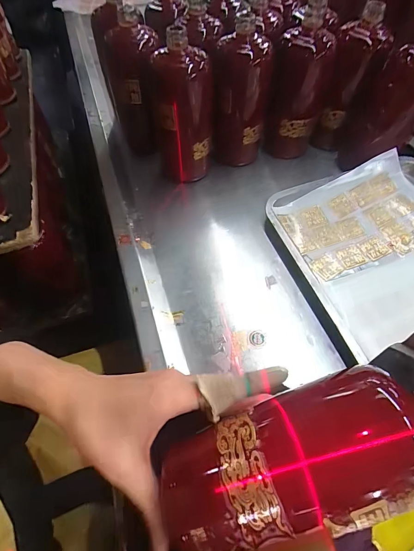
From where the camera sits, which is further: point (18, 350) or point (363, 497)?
point (18, 350)

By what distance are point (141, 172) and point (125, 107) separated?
0.113m

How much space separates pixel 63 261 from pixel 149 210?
235mm

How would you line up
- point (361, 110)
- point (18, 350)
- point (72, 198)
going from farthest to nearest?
point (72, 198)
point (361, 110)
point (18, 350)

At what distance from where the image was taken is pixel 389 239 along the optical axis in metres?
0.432

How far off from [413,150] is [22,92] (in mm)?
737

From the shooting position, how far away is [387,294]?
39.1 cm

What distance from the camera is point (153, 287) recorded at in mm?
395

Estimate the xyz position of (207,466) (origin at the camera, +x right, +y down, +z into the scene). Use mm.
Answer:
(0, 125, 210)

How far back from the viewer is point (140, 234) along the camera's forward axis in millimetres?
442

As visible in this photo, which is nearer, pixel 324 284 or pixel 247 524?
pixel 247 524

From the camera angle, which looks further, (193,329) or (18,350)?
(193,329)

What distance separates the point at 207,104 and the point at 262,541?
0.486 m

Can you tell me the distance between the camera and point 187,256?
1.421 ft

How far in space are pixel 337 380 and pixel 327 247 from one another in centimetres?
24.6

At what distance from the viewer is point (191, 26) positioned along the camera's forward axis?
1.588ft

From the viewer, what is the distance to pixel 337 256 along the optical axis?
16.52 inches

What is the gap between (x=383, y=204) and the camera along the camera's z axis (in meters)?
0.462

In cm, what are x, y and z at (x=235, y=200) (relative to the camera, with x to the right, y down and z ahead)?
(4.3, -11.4, 49.1)

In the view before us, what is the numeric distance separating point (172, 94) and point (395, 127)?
1.083 feet

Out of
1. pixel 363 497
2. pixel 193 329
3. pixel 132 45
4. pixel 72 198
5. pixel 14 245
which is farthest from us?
pixel 72 198

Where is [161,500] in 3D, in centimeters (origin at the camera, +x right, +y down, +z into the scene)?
(-3.0, 14.8, 21.2)

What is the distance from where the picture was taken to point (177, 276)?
40.9 centimetres
